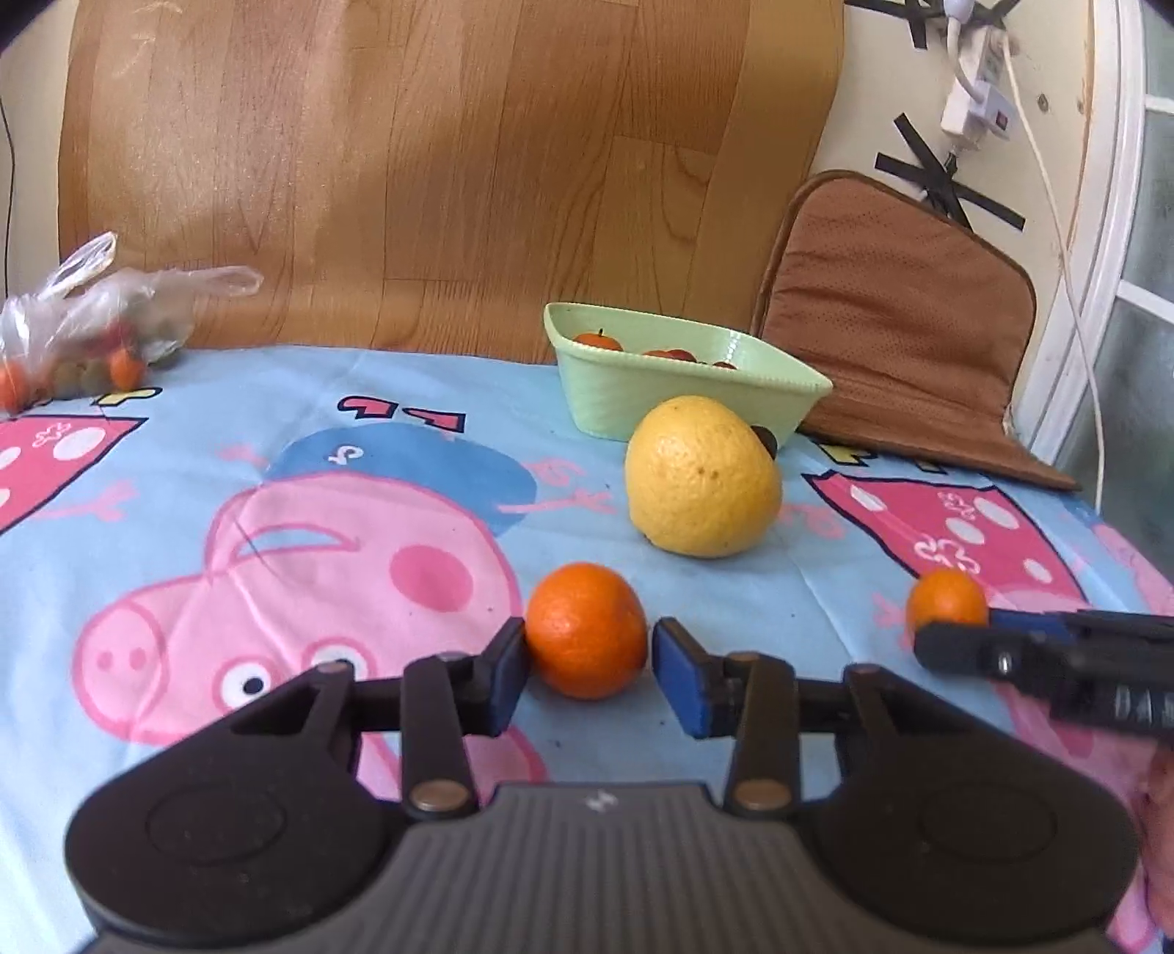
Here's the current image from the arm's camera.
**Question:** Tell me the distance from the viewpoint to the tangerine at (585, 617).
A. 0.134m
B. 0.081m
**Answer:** A.

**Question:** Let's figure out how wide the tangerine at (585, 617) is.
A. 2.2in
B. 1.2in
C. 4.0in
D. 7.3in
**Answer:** B.

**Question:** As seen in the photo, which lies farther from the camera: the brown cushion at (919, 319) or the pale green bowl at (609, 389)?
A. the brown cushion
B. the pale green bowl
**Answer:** A.

